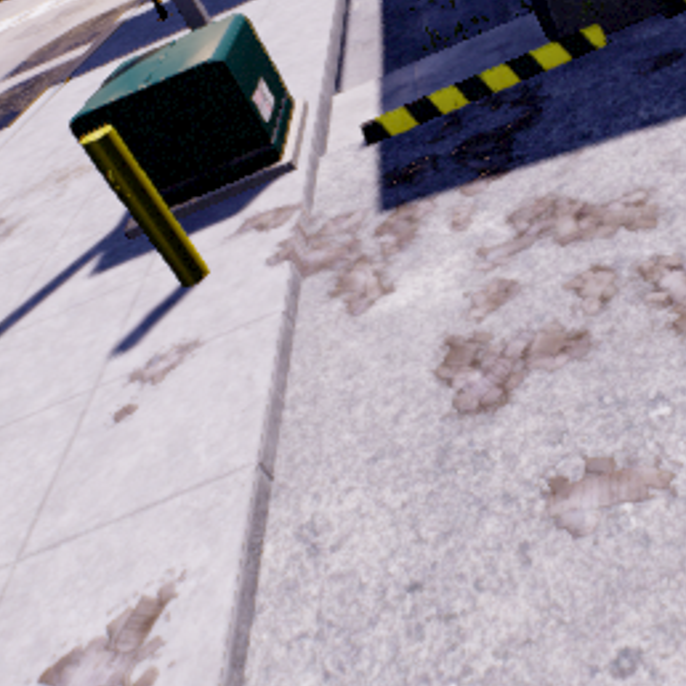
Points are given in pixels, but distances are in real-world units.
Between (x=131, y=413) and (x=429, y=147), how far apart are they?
2.89m

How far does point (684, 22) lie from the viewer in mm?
6123

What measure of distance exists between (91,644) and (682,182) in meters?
3.57

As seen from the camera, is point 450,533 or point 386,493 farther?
point 386,493

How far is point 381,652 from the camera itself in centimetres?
338

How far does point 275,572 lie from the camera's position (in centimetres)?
396

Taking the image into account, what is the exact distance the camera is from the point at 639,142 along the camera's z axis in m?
5.10

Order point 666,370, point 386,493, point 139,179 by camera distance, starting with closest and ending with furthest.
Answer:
point 666,370, point 386,493, point 139,179

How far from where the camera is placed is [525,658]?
304cm

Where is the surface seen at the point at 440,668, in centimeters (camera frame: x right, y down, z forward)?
(37, 109, 320)

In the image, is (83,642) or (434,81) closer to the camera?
(83,642)

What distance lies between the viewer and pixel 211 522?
13.7 ft

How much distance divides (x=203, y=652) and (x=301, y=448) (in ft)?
3.65

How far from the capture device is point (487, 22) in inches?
385

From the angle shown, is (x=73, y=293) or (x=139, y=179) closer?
(x=139, y=179)

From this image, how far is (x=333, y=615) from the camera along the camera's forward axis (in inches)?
143

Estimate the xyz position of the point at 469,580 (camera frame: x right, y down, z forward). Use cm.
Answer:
(50, 86, 339)

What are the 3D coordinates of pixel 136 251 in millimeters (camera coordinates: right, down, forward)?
(-1565, -790, 7214)

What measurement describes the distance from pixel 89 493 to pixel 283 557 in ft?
4.33

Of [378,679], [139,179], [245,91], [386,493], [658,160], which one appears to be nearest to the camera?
[378,679]

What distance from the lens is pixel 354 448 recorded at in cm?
430

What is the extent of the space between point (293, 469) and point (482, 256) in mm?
1600

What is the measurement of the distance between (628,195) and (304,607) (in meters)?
2.75
